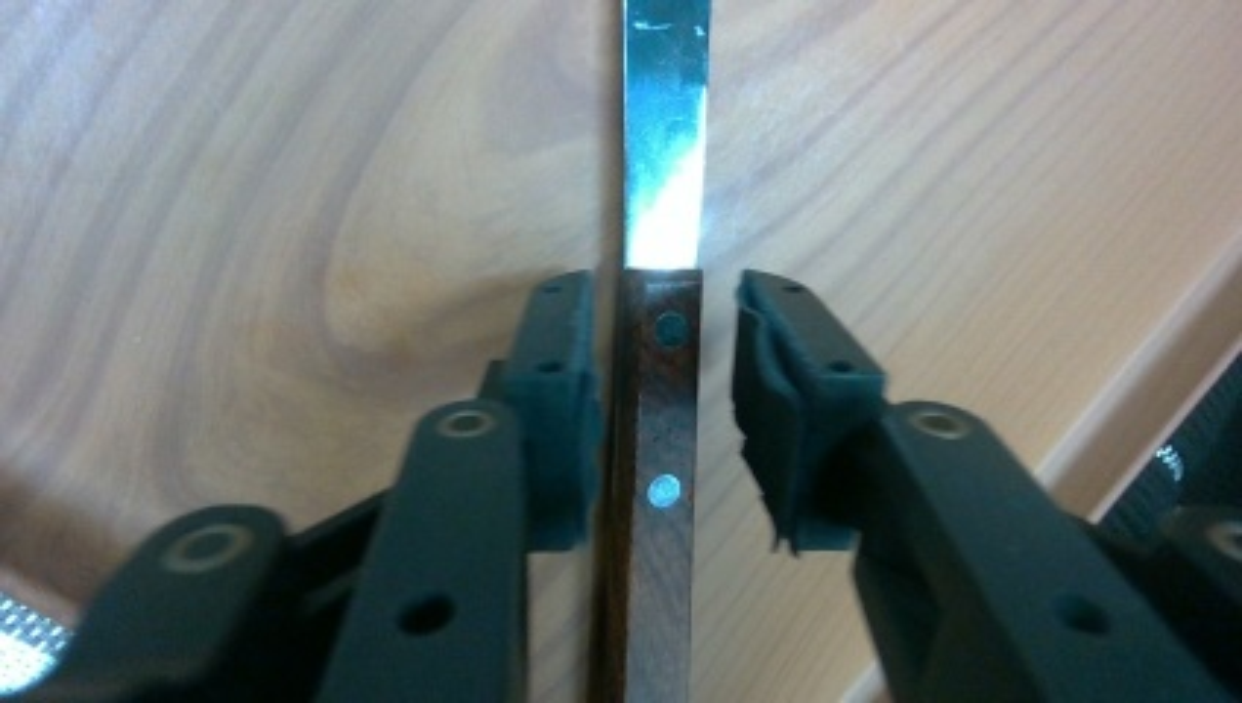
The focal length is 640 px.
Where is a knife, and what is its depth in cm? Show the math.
Position in the image: (648, 549)
Edge pixels: (616, 349), (698, 352)
Apparent size = sqrt((698 - 616)^2 + (352 - 349)^2) = 82 px
Actual size: about 1.2 cm
Distance = focal length * actual size / apparent size = 640 * 1.2 / 82 = 9.4 cm
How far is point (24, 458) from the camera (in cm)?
8.8
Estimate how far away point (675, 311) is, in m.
0.097
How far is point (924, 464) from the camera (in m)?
0.067
